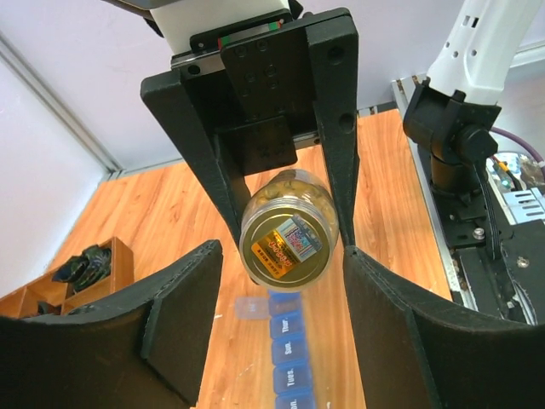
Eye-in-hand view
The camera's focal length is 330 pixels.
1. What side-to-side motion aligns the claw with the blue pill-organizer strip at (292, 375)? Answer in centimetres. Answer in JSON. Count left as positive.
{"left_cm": -1.6}
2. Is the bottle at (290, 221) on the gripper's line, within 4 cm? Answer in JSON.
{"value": true}
